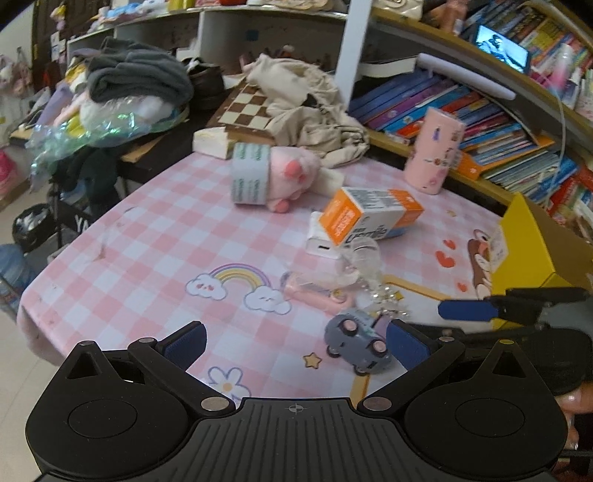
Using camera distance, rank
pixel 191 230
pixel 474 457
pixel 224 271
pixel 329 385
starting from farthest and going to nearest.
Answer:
1. pixel 191 230
2. pixel 224 271
3. pixel 329 385
4. pixel 474 457

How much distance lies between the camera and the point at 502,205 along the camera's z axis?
542mm

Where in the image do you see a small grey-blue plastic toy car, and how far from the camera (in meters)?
(357, 342), 0.212 meters

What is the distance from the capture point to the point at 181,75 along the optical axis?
1.335ft

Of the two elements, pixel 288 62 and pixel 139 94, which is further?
pixel 288 62

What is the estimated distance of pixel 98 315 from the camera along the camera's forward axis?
0.712 ft

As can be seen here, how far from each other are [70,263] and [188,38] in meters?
0.975

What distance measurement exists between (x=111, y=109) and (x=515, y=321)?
0.594 metres

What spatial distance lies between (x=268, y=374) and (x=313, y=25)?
0.907m

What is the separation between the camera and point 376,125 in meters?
0.597

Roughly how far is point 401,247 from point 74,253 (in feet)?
1.421

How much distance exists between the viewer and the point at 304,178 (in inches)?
13.63

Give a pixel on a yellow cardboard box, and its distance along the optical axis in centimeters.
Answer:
(533, 252), 24.8 centimeters

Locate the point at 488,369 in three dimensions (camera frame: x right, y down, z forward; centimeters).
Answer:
(5.8, 3.5, 6.5)

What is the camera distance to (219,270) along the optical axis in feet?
0.939

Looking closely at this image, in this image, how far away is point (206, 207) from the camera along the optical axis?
14.10 inches

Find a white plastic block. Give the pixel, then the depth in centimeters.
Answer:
(321, 241), 31.1 centimeters

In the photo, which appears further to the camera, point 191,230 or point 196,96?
point 196,96

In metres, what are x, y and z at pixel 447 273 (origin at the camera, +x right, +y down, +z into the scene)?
(0.207, 0.024, 0.343)

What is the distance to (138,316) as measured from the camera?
229 millimetres
